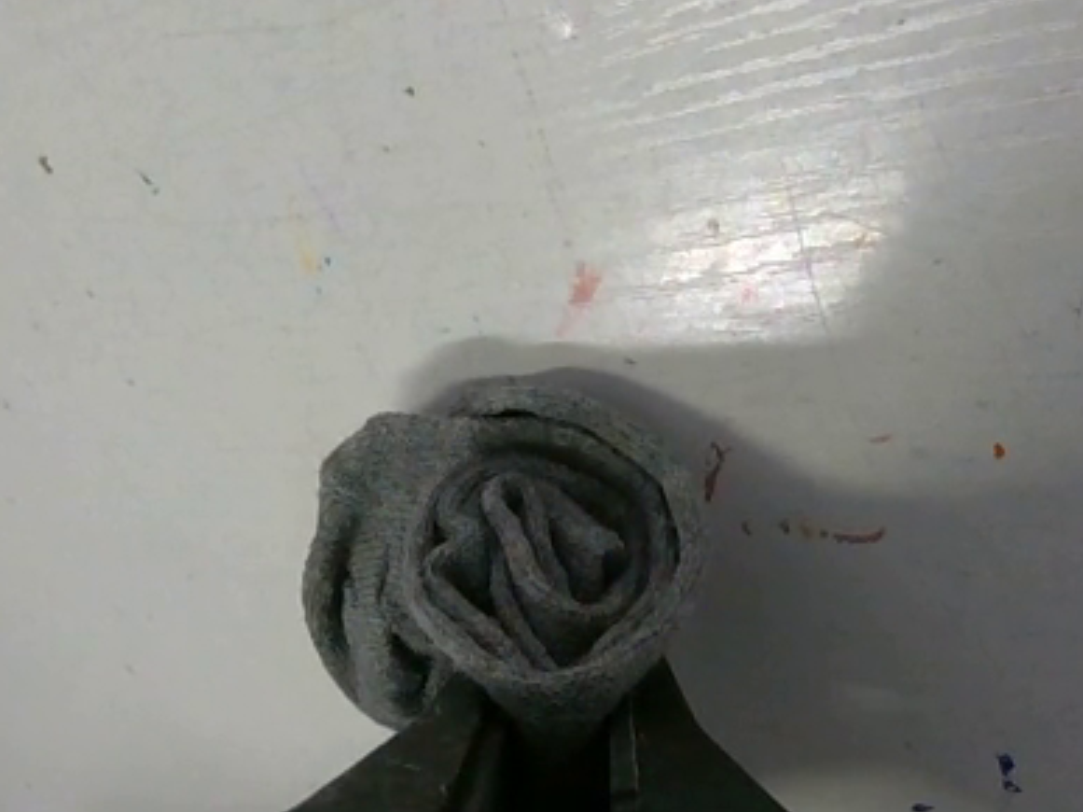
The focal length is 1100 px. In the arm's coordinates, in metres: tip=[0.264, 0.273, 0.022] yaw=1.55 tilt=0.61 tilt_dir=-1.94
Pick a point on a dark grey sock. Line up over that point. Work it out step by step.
Dark grey sock: at (507, 564)
Spot straight below the gripper: (624, 597)
Error right in the picture ~ -0.001 m
Error up in the picture ~ 0.022 m
Picture right, in the arm's axes = (cos(yaw), sin(yaw)) = (cos(1.55), sin(1.55)) = (0.021, 1.000)
Picture up, in the arm's axes = (-sin(yaw), cos(yaw)) = (-1.000, 0.021)
Move = error right * picture right + error up * picture up = -0.001 * (0.021, 1.000) + 0.022 * (-1.000, 0.021) = (-0.022, -0.001) m
New position = tip + move = (0.264, 0.273) + (-0.022, -0.001) = (0.242, 0.272) m
Length of the move = sqrt((-0.022)**2 + (-0.001)**2) = 0.022 m
Lined up before the move (within 0.02 m)? 0.022 >= 0.02, so no
